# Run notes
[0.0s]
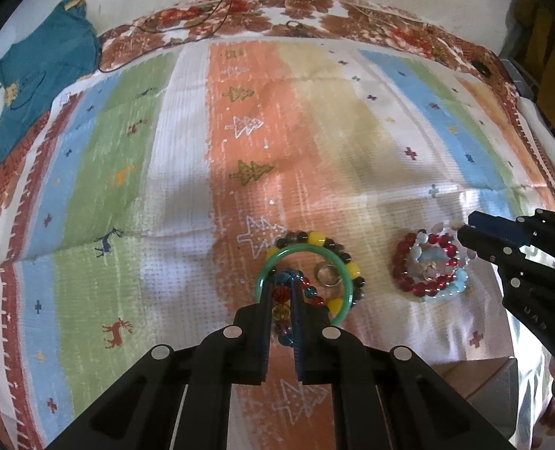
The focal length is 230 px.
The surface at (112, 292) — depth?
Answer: It's about 15.5 centimeters away.
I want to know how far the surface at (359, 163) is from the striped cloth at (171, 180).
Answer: It's about 19.1 centimeters.
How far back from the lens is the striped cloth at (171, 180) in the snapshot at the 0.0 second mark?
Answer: Roughly 20.6 centimeters from the viewpoint.
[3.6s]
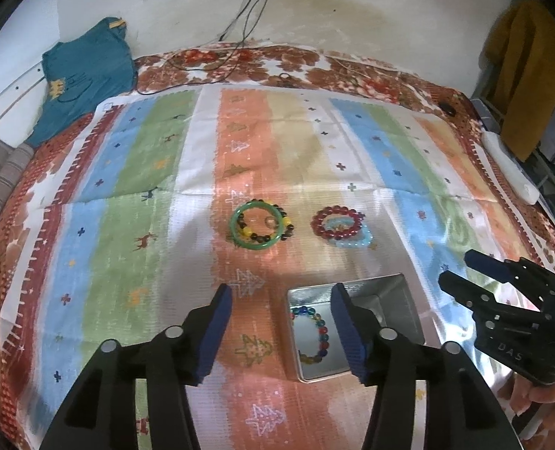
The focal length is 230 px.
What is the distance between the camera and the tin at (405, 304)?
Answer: Looks like 22.3 centimeters.
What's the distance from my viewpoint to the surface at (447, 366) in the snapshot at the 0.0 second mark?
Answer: Depth: 14.4 centimeters.
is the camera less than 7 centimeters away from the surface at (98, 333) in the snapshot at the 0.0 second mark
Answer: no
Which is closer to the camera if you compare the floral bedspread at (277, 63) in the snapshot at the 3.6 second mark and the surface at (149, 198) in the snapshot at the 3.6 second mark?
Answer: That's the surface at (149, 198) in the snapshot at the 3.6 second mark.
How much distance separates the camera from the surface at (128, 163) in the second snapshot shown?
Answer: Roughly 36.5 centimeters.
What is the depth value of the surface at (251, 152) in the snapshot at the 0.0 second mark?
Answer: Depth: 22.7 centimeters.
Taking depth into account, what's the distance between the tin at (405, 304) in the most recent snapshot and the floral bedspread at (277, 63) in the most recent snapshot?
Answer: I'd say 82.7 centimeters.
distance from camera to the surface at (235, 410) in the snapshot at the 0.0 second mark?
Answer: I'd say 12.4 centimeters.
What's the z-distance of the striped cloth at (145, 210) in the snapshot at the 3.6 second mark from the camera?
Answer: Depth: 30.9 centimeters.
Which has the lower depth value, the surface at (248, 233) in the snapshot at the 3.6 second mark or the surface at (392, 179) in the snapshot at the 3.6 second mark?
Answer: Should be the surface at (248, 233) in the snapshot at the 3.6 second mark.
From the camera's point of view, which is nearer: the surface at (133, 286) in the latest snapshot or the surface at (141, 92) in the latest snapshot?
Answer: It's the surface at (133, 286) in the latest snapshot.
